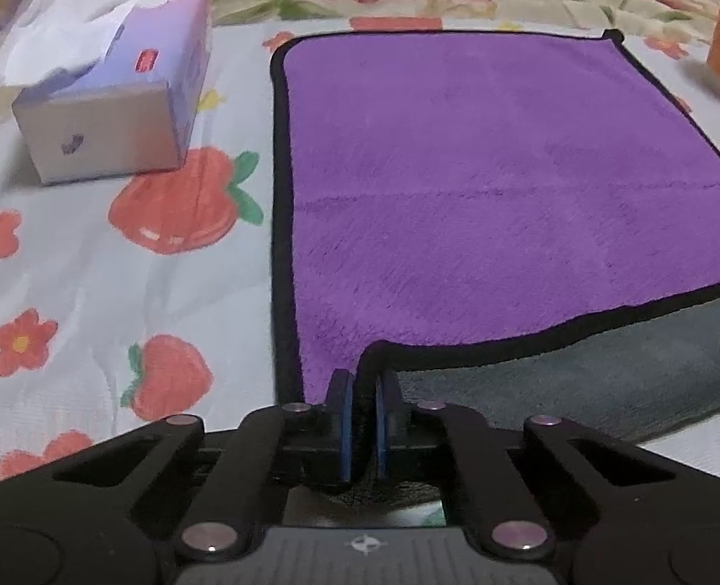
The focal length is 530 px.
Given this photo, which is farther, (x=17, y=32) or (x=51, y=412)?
(x=17, y=32)

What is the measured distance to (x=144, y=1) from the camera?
28.0cm

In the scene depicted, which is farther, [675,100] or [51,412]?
[675,100]

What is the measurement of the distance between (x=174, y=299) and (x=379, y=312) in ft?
0.28

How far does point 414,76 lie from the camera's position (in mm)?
327

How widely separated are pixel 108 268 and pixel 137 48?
0.12 meters

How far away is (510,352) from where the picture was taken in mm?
183

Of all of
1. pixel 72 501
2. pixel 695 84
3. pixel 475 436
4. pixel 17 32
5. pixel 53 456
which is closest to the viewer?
pixel 72 501

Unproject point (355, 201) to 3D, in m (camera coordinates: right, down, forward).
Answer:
(-0.002, -0.044, 0.249)

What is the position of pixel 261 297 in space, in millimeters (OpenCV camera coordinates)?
(-41, 2, 217)

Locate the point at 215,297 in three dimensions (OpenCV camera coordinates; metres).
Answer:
(-0.061, 0.003, 0.216)

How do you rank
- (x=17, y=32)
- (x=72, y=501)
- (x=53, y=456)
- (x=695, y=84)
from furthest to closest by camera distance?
1. (x=695, y=84)
2. (x=17, y=32)
3. (x=53, y=456)
4. (x=72, y=501)

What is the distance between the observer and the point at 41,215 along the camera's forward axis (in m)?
0.24

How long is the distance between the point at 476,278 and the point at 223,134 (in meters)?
0.17

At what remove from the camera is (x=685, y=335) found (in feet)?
0.62

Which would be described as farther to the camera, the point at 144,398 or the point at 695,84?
the point at 695,84

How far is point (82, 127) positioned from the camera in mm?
236

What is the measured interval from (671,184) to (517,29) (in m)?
0.21

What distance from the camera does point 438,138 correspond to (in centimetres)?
28.3

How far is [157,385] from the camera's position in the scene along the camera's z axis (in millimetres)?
189

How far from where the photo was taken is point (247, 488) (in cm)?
7.3

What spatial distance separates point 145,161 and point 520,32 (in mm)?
315

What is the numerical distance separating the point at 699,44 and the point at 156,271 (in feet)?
1.99
